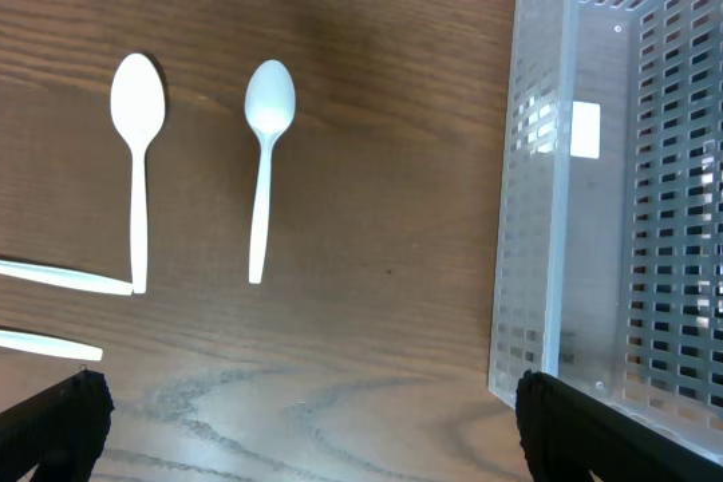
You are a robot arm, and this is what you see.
If this image were projected onto a see-through screen, is the container seen at <613, 296> on the left or right for viewers behind the screen?
=> left
A puck slides from the container seen at <613, 296> horizontally toward the right border of the image. Will it go over the image's central vertical line?
=> no
